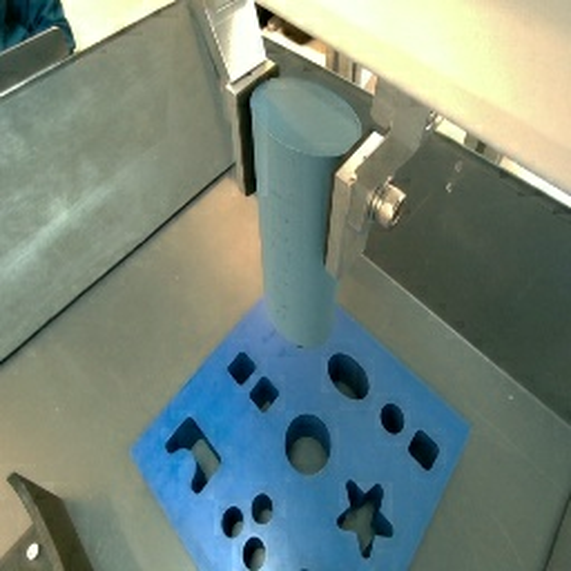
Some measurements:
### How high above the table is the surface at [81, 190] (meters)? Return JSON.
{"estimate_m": 0.07}

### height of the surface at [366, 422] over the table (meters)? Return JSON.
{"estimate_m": 0.05}

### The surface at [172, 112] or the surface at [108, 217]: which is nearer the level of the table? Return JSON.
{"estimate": "surface at [108, 217]"}

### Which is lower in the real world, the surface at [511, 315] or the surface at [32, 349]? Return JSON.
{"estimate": "surface at [32, 349]"}

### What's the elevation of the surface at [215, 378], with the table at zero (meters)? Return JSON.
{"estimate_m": 0.05}

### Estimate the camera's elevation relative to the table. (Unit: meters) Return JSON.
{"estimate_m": 0.37}

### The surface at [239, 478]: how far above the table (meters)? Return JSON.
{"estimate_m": 0.05}

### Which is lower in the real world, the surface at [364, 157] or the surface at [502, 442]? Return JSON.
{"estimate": "surface at [502, 442]"}

